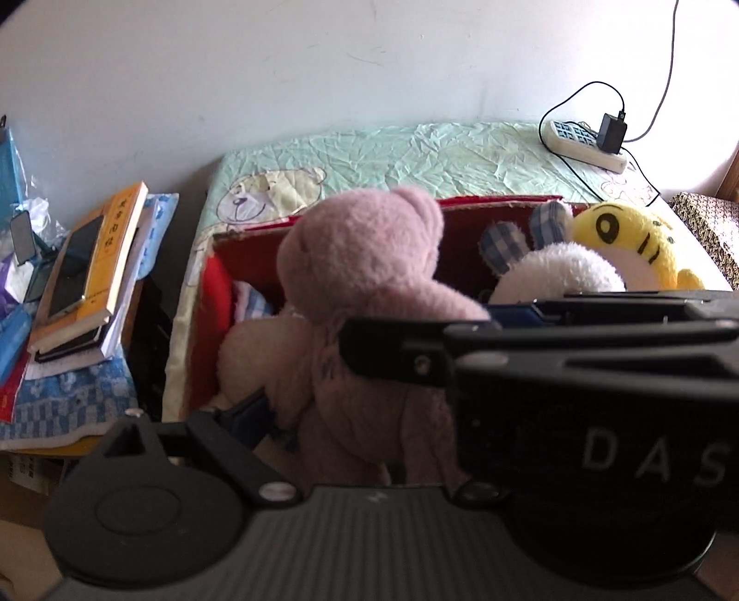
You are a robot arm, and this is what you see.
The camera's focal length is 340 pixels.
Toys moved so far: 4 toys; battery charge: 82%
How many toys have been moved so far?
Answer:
4 toys
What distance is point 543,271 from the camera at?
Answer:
5.3 inches
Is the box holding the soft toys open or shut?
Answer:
Open
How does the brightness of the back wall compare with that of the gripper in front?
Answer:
The back wall is brightly lit, while the gripper in front is dark.
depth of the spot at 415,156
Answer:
19.0 inches
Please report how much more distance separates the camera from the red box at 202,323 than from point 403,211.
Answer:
1.3 inches
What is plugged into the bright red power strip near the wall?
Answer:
The power strip is whitish rather than red, and a black adapter is plugged into it.
